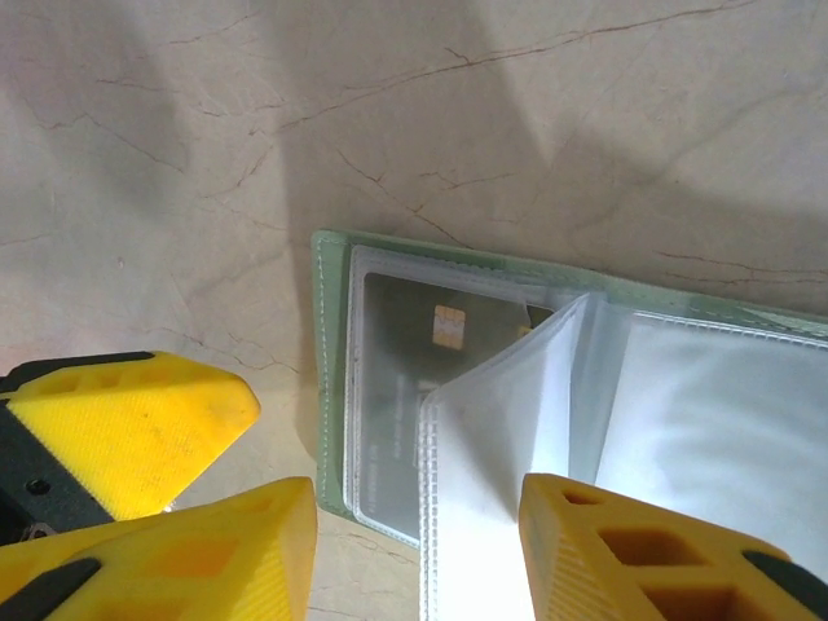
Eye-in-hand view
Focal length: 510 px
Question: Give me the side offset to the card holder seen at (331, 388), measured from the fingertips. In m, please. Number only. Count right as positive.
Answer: -0.03

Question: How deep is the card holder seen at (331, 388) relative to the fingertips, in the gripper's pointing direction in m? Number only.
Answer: 0.07

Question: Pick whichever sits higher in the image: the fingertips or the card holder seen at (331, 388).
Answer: the card holder seen at (331, 388)

